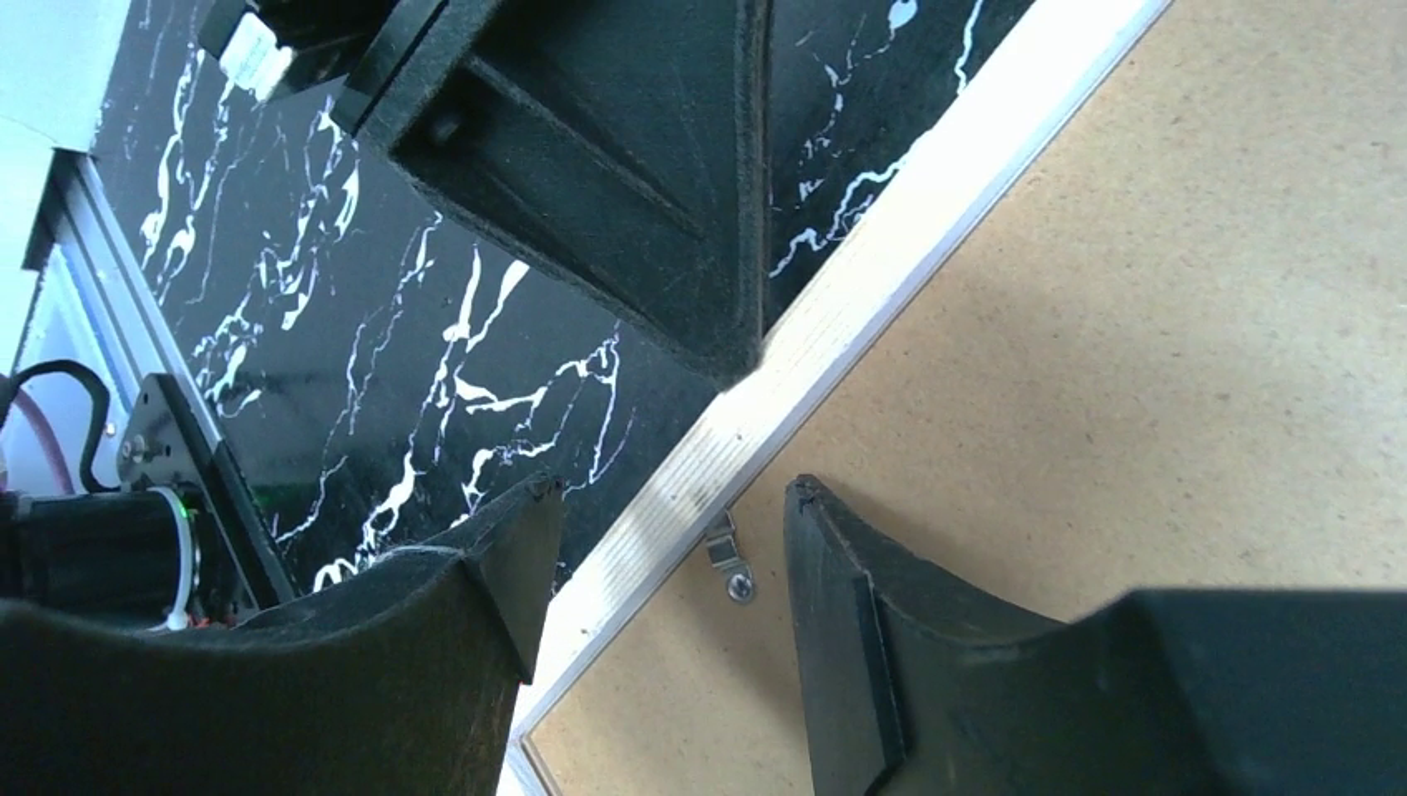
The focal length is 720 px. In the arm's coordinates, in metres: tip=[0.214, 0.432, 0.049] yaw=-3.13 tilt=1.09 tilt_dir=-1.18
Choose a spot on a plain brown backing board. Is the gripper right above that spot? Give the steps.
Plain brown backing board: pixel (1110, 423)
Going straight down, the gripper lands at: (711, 488)
Gap right in the image: about 0.079 m
Gap up in the image: about 0.011 m
Image right, in the arm's axes = (cos(yaw), sin(yaw)) = (cos(-3.13), sin(-3.13)) = (-1.000, -0.012)
Image up, in the arm's axes = (-sin(yaw), cos(yaw)) = (0.012, -1.000)
Move = gap right * image right + gap up * image up = 0.079 * (-1.000, -0.012) + 0.011 * (0.012, -1.000) = (-0.079, -0.012) m
New position = tip + move = (0.214, 0.432) + (-0.079, -0.012) = (0.135, 0.420) m
Length of the move = sqrt((-0.079)^2 + (-0.012)^2) = 0.080 m
Lined up (within 0.02 m)? 0.080 >= 0.02, so no
